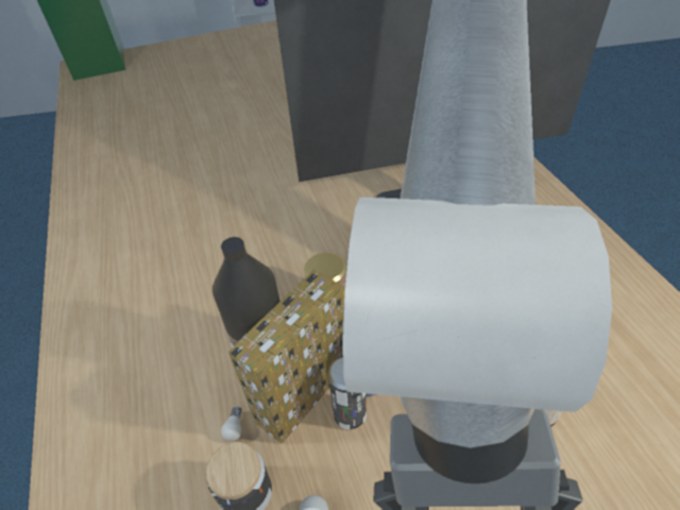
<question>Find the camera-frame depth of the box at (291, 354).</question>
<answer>67.6 cm</answer>
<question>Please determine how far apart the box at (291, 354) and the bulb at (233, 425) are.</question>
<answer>18.8 cm</answer>
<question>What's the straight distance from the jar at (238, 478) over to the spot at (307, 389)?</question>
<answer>16.5 cm</answer>
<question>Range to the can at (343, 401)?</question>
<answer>72.0 cm</answer>
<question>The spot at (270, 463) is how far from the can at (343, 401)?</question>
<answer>15.8 cm</answer>
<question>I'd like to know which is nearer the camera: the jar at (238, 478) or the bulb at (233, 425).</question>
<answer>the jar</answer>
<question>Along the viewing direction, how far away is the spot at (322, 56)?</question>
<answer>81.7 cm</answer>
